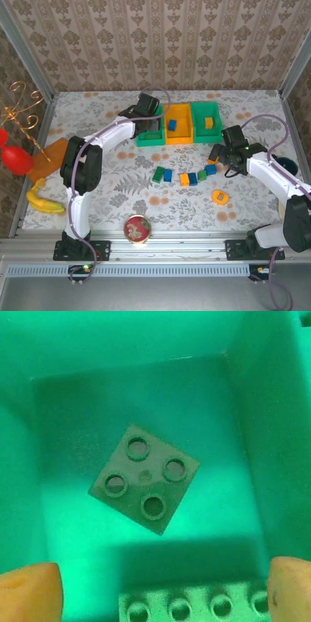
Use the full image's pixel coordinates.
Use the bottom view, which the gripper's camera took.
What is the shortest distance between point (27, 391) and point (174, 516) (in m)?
0.089

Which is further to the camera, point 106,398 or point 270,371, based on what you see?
point 106,398

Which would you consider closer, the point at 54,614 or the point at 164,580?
the point at 54,614

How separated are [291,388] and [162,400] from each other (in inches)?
2.99

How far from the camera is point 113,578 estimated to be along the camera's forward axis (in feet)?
0.588

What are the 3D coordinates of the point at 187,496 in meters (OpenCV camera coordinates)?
(0.015, 0.014, 0.185)

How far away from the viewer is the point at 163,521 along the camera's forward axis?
145 mm

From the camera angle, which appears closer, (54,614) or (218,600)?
(54,614)

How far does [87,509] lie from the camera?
7.19 inches

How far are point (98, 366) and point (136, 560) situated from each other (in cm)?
9.2

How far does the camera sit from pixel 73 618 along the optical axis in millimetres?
176

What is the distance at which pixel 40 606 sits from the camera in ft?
0.270

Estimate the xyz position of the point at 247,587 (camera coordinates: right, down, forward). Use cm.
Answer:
(3.7, 4.8, 15.9)

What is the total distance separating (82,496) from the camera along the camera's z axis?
7.22 inches

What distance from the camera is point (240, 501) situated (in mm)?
185

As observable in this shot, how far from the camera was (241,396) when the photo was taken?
0.182 metres

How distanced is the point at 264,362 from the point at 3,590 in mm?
117
